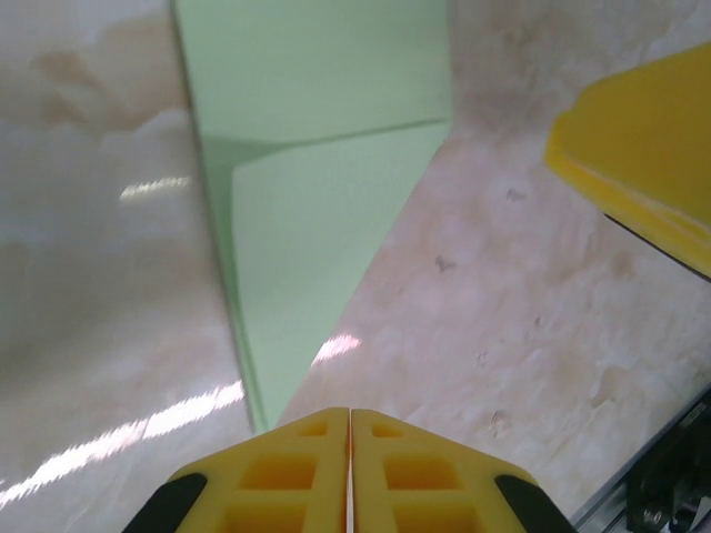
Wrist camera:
### Relative move from jaws to the pale mint-green paper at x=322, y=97? Round it. Write numbers in words.
left by zero inches, up by two inches, forward by three inches

